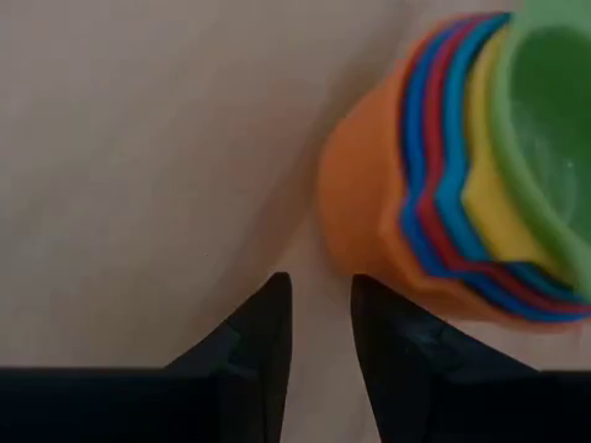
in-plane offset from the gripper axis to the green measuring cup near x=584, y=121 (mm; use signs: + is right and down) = 68, -46
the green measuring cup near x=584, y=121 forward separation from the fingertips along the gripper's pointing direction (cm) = 1.1
